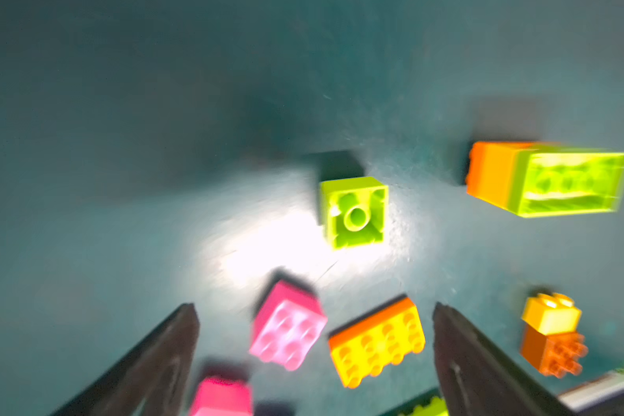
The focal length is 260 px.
With the gripper fingers opening to 2 cm, is the orange oblong brick at (375,343) too wide to fit between them?
=> Yes
If the orange oblong brick at (375,343) is your reference, is the lime square brick at (354,198) up or down in this image?
=> up
For reaching the lime square brick at (354,198), does the magenta brick at (291,320) go up or down in the picture?
=> up
